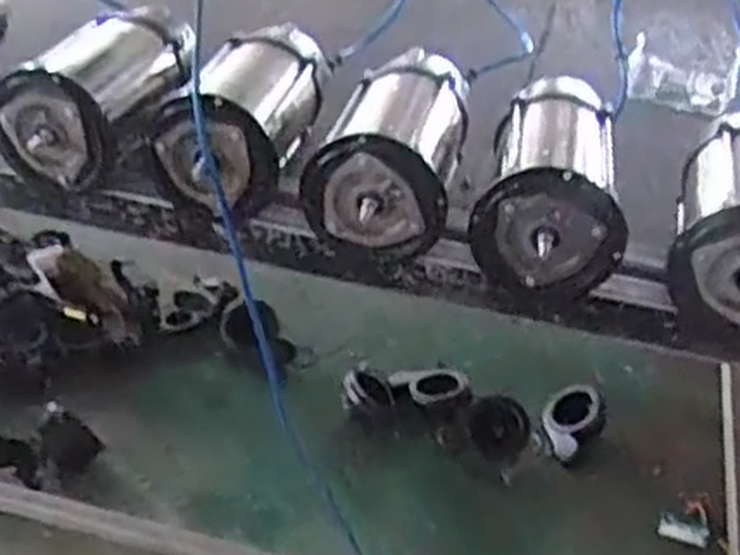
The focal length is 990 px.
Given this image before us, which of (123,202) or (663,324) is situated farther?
(123,202)

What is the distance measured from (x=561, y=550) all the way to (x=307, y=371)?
61.5 centimetres

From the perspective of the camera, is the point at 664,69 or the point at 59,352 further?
the point at 59,352

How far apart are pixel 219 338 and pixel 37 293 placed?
40.3cm

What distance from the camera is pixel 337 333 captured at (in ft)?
7.26

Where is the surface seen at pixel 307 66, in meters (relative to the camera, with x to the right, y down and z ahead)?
(-0.071, -0.242, 1.140)

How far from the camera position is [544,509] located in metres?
1.89

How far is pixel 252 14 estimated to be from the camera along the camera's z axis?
1.60 m

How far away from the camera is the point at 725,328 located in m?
0.96

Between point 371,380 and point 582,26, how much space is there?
83.5cm

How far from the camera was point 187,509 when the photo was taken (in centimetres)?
178.2

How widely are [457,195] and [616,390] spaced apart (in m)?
0.99

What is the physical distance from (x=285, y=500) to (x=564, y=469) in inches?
21.72

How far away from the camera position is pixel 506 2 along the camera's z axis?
5.709 ft

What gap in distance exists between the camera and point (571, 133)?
105.4cm

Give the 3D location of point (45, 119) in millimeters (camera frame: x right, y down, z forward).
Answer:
(-337, -164, 1030)

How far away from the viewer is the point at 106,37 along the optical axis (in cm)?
114.5

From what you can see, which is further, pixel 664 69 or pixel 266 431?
pixel 266 431

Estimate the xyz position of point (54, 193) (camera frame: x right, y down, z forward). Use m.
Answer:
(-0.340, -0.090, 1.069)

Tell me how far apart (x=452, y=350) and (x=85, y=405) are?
75.8 centimetres

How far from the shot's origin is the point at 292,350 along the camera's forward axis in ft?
7.10

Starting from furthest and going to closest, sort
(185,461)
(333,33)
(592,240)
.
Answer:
(185,461), (333,33), (592,240)

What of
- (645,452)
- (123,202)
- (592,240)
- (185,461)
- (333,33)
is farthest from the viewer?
(185,461)
